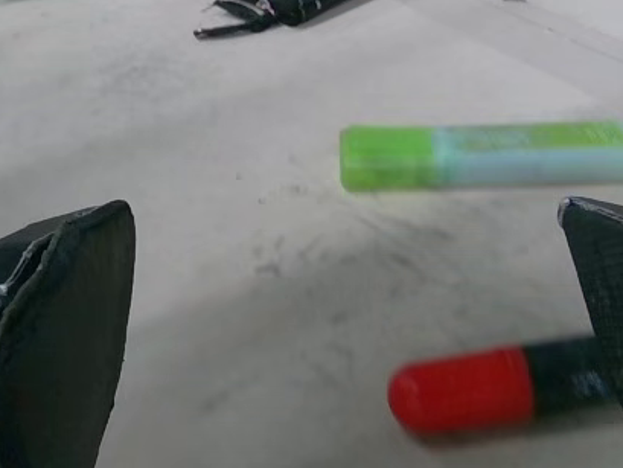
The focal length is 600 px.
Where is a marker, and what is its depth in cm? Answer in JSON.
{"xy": [483, 389], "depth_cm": 14.1}
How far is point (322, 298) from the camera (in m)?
0.186
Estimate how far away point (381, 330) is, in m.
0.173
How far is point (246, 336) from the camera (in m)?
0.176
